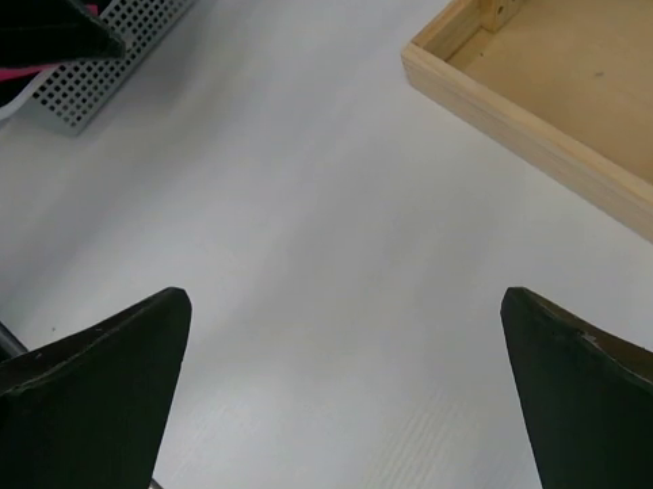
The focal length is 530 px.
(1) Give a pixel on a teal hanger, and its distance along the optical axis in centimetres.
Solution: Can't see any teal hanger.
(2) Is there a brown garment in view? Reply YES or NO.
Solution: NO.
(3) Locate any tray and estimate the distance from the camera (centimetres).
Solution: (x=561, y=175), 44.4 centimeters
